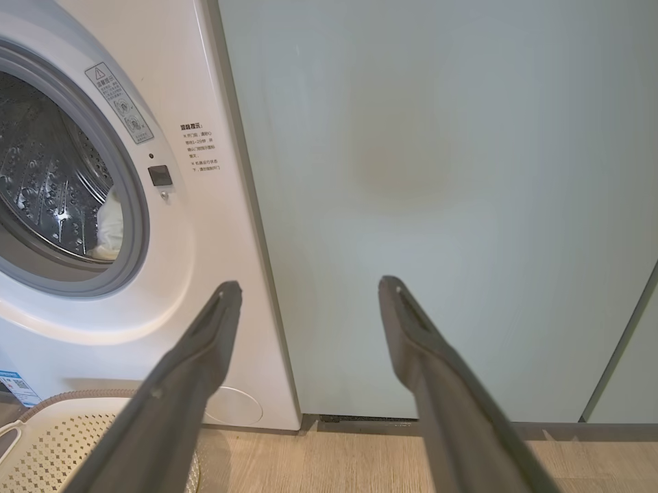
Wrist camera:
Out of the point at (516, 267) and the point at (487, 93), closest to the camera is the point at (487, 93).
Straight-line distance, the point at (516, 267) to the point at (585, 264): 7.0 cm.
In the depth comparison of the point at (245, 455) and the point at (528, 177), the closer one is the point at (528, 177).
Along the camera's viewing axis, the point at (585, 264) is 36.6 cm out.
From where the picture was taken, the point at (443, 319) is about 41.9 cm away.
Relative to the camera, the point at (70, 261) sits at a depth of 51.8 cm.
